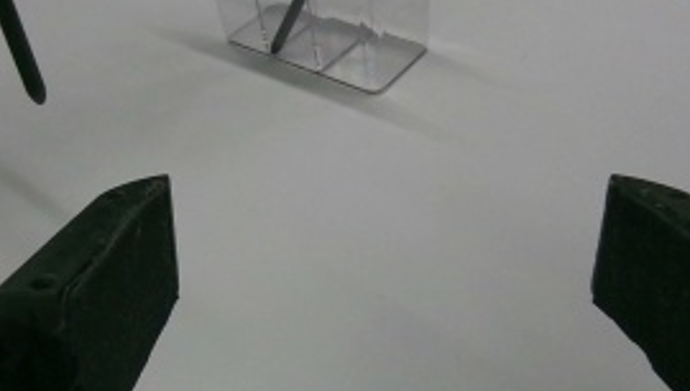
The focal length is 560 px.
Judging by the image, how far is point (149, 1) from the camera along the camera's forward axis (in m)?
0.424

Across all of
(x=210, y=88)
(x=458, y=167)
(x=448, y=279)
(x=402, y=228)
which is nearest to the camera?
(x=448, y=279)

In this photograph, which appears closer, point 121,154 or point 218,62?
point 121,154

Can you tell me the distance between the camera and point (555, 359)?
0.656 ft

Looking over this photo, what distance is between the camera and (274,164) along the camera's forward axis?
0.925ft

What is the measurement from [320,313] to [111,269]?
154mm

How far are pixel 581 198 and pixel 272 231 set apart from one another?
0.456 feet

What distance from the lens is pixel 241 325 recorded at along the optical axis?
0.221 metres

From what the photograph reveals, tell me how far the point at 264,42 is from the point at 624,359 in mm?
256

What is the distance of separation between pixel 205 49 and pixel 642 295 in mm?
332

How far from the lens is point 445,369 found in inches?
7.91

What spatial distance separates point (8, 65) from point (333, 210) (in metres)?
0.275

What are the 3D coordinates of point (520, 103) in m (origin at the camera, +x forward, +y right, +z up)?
(0.298, 0.094, 0.050)

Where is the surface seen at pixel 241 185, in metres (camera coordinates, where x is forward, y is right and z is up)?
(0.275, -0.051, 0.005)

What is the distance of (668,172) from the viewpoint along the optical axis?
0.835 ft

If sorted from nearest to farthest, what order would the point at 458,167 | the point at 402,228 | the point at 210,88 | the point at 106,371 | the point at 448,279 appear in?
the point at 106,371, the point at 448,279, the point at 402,228, the point at 458,167, the point at 210,88

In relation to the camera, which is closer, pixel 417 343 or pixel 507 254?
pixel 417 343

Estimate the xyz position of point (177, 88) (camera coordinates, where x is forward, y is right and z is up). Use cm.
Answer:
(33.8, -10.3, 6.6)

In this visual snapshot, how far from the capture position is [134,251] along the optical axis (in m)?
0.079

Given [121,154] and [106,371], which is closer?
[106,371]

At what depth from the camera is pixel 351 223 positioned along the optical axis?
25.1 centimetres

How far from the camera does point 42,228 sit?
0.873 ft

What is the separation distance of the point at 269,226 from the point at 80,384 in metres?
0.190
